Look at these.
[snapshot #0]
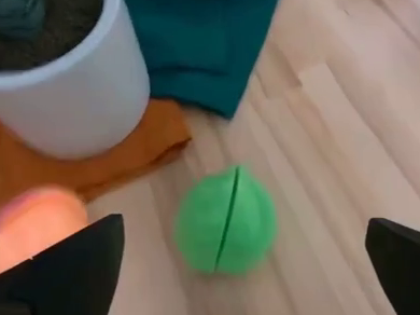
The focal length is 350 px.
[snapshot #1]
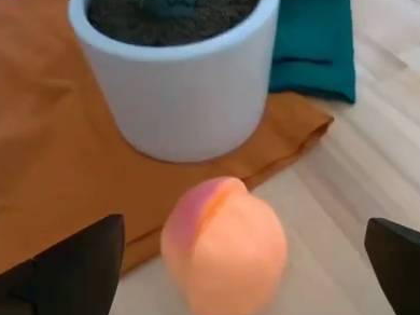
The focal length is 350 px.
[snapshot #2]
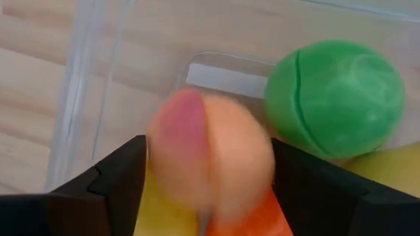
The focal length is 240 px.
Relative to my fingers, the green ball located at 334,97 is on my right.
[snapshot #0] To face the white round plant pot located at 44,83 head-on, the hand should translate 8.4 cm left and 3.8 cm up.
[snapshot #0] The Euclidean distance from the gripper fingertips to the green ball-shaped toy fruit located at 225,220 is 4.1 cm.
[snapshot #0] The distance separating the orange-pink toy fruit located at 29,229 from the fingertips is 10.0 cm.
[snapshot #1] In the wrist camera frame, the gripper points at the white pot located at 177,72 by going up.
